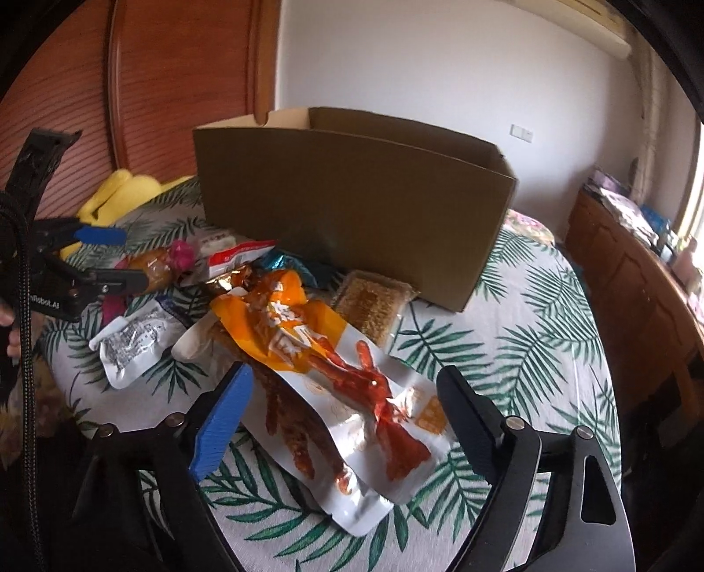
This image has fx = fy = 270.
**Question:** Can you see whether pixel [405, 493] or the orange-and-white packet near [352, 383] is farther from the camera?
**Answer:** The orange-and-white packet near [352, 383]

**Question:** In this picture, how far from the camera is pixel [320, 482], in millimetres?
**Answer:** About 110 millimetres

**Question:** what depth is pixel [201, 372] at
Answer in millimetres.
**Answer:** About 157 millimetres

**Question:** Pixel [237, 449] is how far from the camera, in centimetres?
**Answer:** About 12 centimetres

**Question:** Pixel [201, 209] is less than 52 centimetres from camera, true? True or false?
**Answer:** True

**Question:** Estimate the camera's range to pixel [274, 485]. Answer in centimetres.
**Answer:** About 11 centimetres

